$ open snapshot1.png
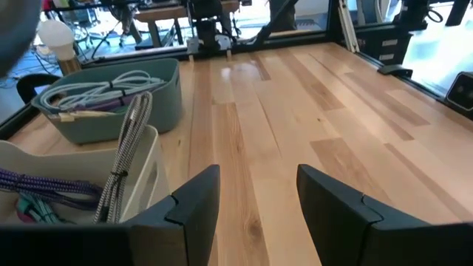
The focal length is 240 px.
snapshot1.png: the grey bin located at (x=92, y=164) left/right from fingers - Left 17.5 centimeters.
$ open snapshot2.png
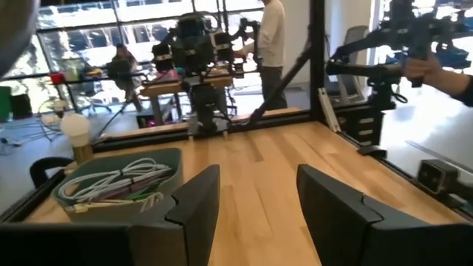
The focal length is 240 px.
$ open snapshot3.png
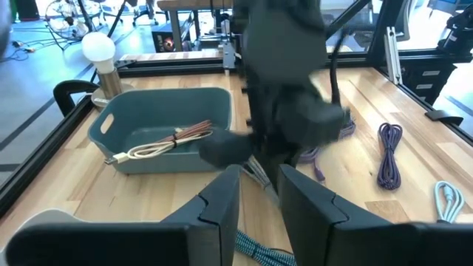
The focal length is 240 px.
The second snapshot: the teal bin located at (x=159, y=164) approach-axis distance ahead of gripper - 35.5 centimeters.
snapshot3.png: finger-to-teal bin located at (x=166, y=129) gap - 38.6 centimeters.
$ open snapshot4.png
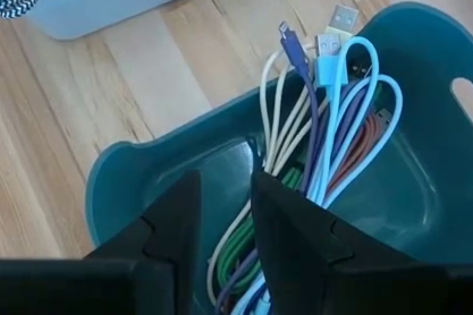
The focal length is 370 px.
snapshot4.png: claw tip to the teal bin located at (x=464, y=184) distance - 18.1 centimeters.
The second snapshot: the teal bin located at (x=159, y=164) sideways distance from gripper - Left 17.7 centimeters.
